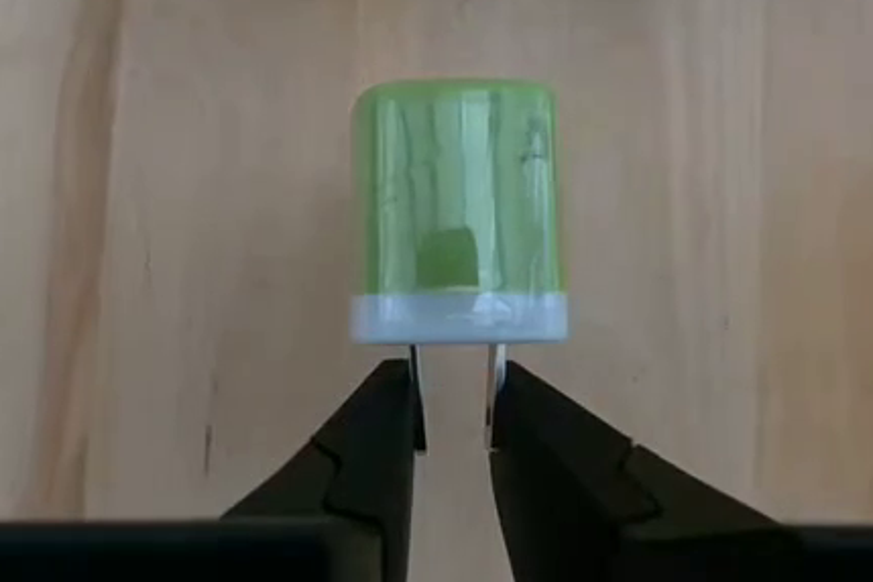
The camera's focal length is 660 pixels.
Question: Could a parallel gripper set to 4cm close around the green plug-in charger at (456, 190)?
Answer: Yes

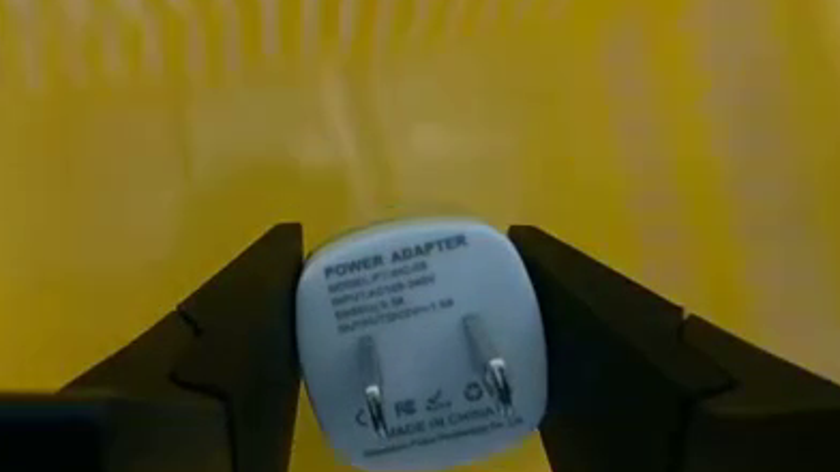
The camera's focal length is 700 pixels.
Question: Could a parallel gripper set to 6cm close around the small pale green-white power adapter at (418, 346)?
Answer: Yes

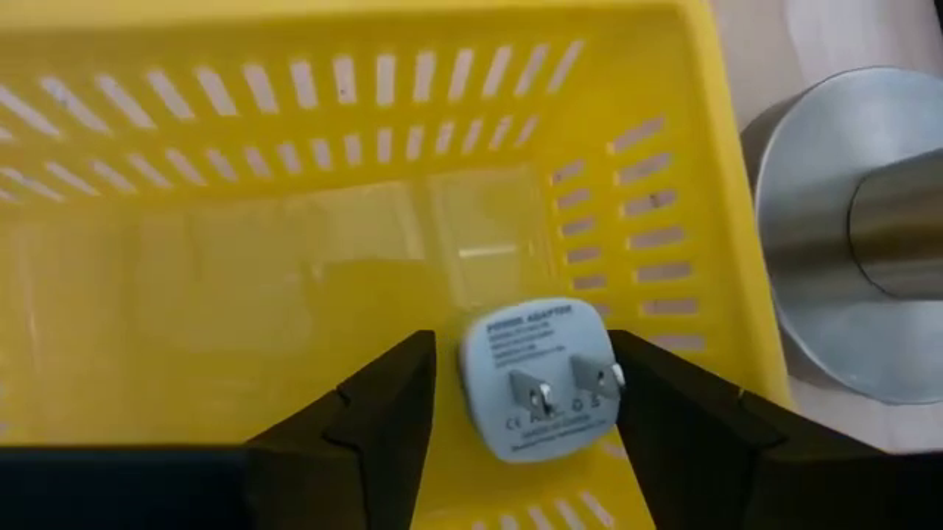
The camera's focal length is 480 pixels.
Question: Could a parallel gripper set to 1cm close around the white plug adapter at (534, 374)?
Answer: No

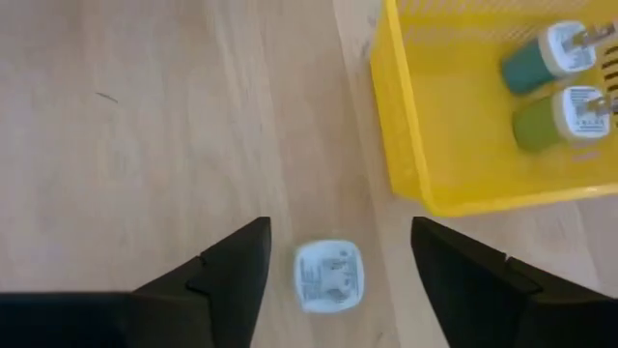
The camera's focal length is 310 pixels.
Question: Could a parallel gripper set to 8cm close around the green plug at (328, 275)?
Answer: Yes

